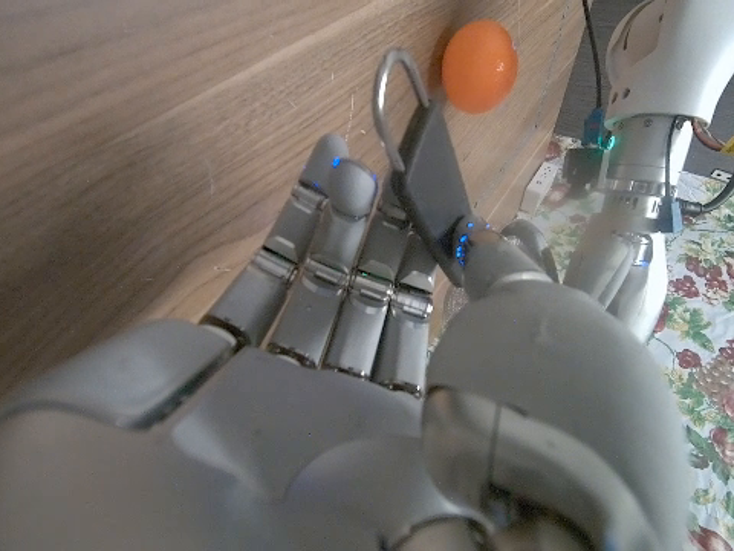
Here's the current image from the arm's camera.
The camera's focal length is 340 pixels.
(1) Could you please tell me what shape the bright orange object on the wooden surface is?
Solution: Round, like a ball
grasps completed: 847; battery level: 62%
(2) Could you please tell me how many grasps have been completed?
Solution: 847 grasps
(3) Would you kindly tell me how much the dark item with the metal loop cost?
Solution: I'm afraid I can't tell its price from the photo.
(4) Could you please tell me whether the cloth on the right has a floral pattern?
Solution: Yes, it does
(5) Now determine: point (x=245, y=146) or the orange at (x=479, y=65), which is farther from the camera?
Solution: the orange at (x=479, y=65)
